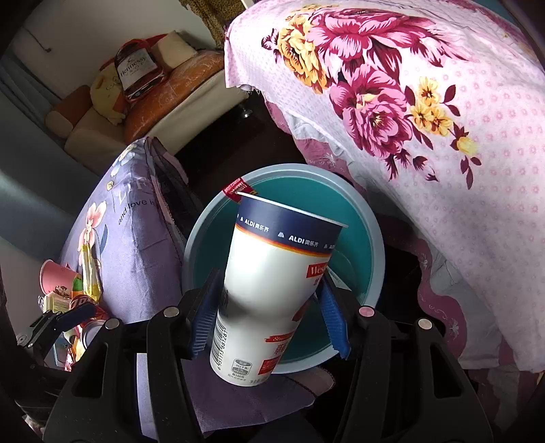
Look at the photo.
Tell me how far into the scene the bin at <371, 222> sits, measured from the camera.

approximately 18.2 centimeters

Need to know if the surface at <326, 203> is further from the camera than the white ALDI cup at <273, 283>.

yes

Need the camera-distance difference: the surface at <221, 124> minus the surface at <243, 230>.

approximately 106.6 centimeters

How far apart are the bin at <371, 222> and the surface at <305, 280> in real space, point to point?

approximately 12.3 centimeters

How far off is the surface at <325, 79> from whoever took this picture?

approximately 22.0 centimeters

What depth would a depth sensor at the camera report for the surface at <305, 280>?

approximately 9.2 centimeters

Tell me the distance from the viewpoint to the surface at <157, 143>.

approximately 49.5 centimeters

